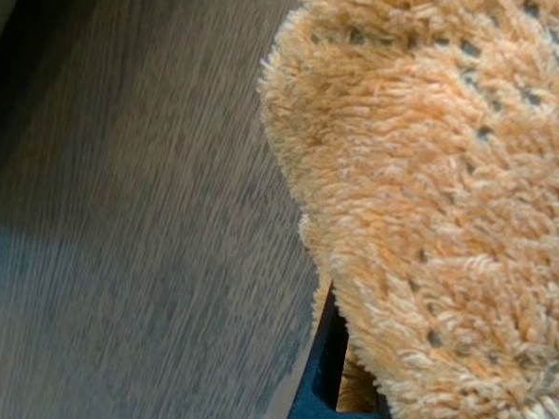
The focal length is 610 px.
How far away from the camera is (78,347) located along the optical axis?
279mm

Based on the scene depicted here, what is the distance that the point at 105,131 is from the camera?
270mm

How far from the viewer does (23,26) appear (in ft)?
0.974

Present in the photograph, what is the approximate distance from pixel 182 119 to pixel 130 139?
2.9cm

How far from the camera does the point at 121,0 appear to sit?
0.866 ft

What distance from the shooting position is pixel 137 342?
25.8cm

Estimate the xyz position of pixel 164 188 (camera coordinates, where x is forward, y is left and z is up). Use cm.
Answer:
(25.1, 4.4, 0.8)

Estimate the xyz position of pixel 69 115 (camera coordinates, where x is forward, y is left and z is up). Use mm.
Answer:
(282, 89, 40)

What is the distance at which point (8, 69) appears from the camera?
0.303 meters

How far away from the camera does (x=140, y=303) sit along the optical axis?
0.846 feet

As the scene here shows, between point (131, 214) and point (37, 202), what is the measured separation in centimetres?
5.7

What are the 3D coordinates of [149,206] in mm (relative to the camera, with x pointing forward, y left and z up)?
(255, 51, 1)

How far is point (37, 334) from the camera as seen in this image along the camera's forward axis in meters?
0.294

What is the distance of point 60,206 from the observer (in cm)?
28.5
